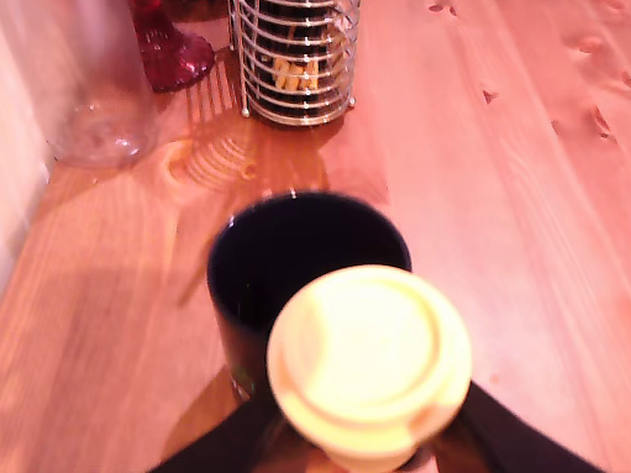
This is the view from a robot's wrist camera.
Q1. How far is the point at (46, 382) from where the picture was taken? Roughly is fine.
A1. 29 cm.

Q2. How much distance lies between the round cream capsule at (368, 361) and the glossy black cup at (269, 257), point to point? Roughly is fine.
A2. 17 cm.

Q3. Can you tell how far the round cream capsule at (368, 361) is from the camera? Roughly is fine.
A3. 9 cm.

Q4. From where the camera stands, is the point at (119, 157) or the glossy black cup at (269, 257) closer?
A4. The glossy black cup at (269, 257).

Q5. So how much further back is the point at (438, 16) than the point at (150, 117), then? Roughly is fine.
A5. 12 cm.

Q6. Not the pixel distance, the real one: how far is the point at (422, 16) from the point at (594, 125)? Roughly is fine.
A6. 20 cm.

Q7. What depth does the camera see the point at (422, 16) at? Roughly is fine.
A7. 55 cm.

